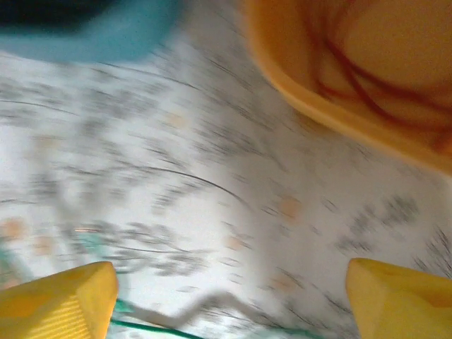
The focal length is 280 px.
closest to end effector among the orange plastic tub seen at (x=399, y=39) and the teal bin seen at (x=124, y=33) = teal bin
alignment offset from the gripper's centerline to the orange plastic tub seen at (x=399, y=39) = right 10.0 cm / up 7.3 cm
